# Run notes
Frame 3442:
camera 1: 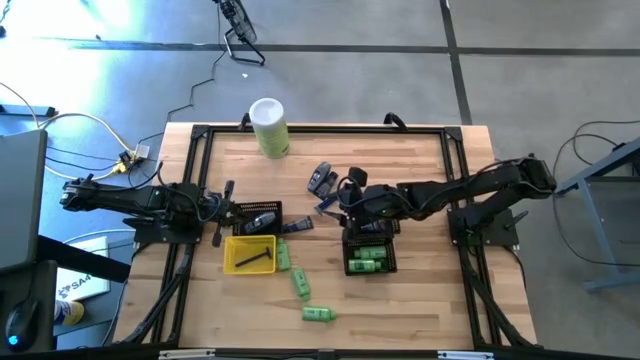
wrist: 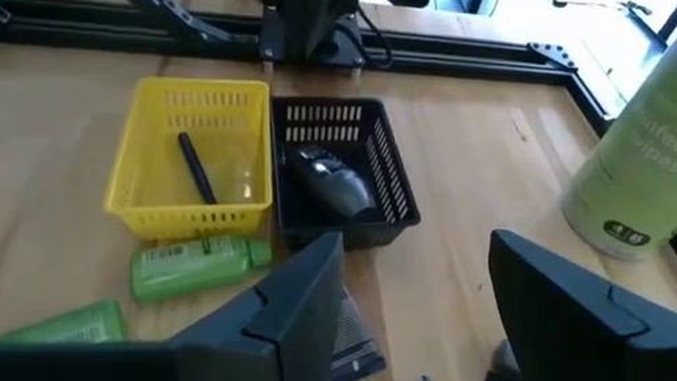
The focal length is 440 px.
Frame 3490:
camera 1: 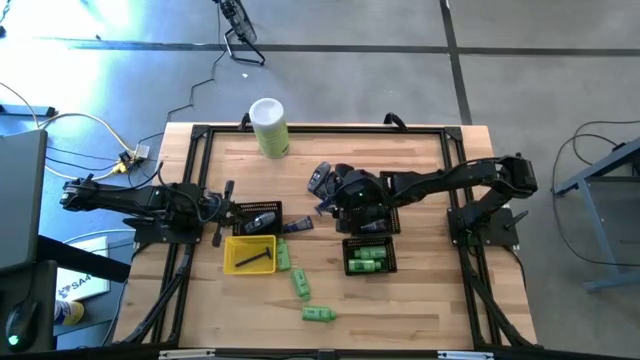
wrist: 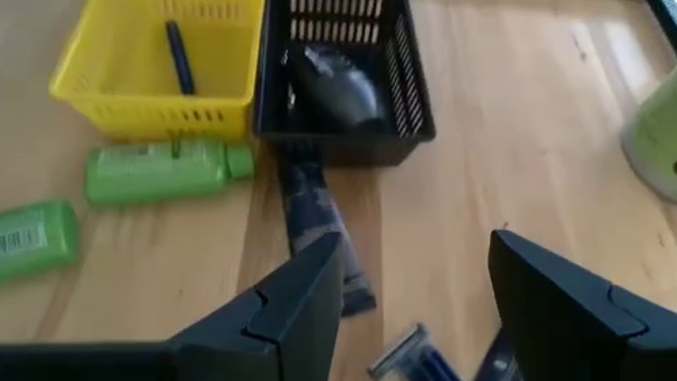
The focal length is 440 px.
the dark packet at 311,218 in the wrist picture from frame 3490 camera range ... 27.0 cm.
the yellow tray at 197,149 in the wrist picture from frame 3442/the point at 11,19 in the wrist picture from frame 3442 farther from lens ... The point at 11,19 in the wrist picture from frame 3442.
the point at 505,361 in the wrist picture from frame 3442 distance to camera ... 31.8 cm.
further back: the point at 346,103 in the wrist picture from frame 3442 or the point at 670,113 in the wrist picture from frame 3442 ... The point at 346,103 in the wrist picture from frame 3442.
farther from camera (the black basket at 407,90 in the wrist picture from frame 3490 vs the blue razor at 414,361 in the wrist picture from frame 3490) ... The black basket.
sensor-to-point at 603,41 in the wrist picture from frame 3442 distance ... 253.2 cm.
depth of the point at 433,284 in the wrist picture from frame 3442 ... 36.9 cm.
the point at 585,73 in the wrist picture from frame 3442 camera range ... 59.4 cm.
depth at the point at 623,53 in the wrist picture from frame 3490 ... 41.2 cm.
